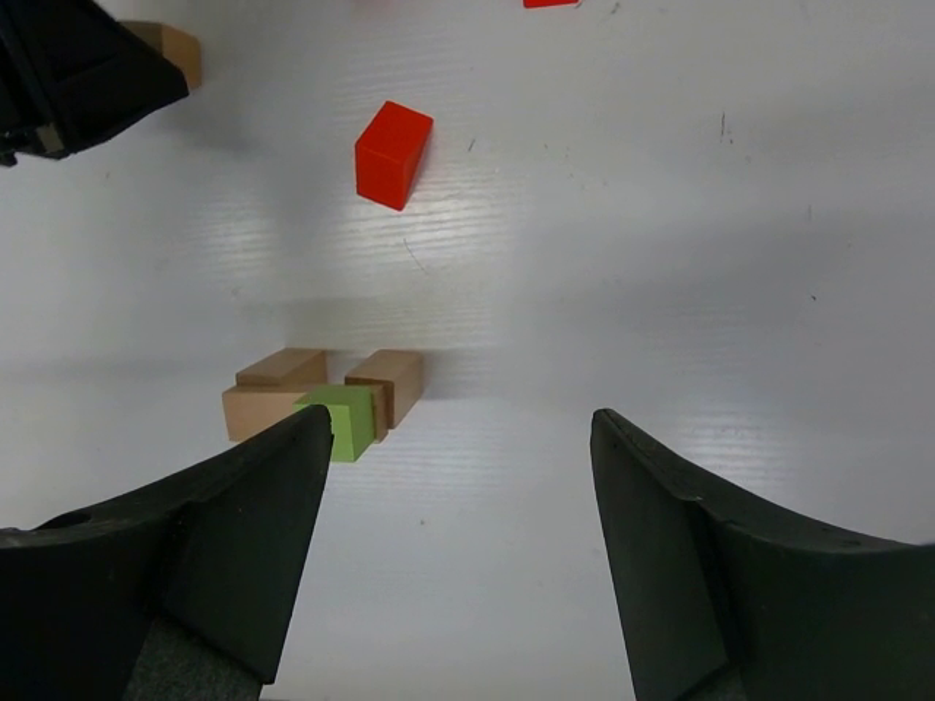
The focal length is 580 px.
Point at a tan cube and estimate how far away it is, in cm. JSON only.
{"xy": [398, 371], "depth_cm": 27.5}
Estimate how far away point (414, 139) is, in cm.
26.9
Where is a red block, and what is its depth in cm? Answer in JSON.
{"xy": [390, 145], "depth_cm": 26.5}
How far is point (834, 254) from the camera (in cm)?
26.4
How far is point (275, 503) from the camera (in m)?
0.111
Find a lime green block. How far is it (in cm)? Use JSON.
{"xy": [348, 402], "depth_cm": 22.9}
